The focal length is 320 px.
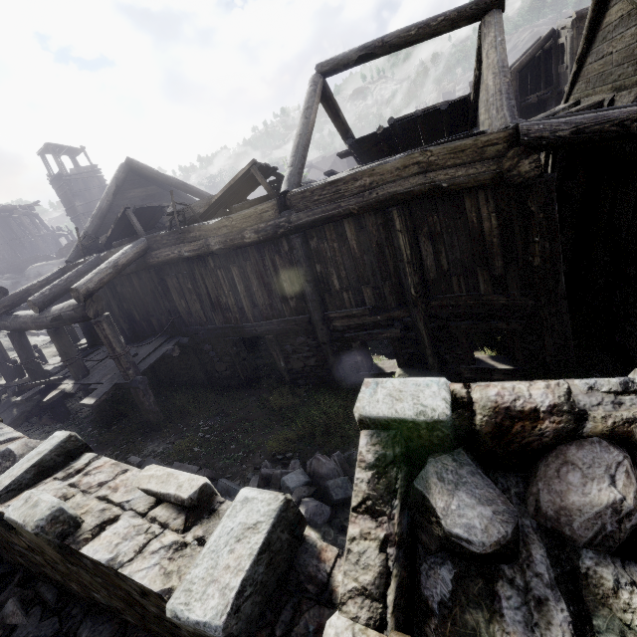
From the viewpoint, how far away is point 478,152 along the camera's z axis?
5.51 meters

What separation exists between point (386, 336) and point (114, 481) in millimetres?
5979

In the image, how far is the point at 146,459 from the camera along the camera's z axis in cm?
729

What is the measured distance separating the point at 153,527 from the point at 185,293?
7889 millimetres

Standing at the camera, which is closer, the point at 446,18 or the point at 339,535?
the point at 339,535

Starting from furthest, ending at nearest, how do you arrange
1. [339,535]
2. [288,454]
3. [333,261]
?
[333,261] → [288,454] → [339,535]

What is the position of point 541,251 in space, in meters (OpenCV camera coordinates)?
(4.02, -1.21, 5.73)

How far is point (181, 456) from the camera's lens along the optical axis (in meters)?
7.61

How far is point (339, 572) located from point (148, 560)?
4.29 feet

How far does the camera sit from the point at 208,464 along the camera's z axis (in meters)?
7.07

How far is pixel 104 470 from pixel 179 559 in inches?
54.7

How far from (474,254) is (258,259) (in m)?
4.95

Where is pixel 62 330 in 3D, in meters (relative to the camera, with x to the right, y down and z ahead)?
(-7.25, 0.35, 9.01)

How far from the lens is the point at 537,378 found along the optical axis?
6.89 m

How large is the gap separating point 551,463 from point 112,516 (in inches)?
118

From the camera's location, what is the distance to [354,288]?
7477mm

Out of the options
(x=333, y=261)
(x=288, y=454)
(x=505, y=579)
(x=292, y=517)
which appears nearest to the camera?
(x=505, y=579)

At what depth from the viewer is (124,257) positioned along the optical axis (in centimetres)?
851

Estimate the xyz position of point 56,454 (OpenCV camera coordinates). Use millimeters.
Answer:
(-2609, 1351, 3168)

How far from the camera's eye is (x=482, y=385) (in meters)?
1.56

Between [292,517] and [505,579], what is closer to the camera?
[505,579]

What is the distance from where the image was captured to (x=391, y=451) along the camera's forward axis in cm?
155

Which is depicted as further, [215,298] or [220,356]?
[220,356]
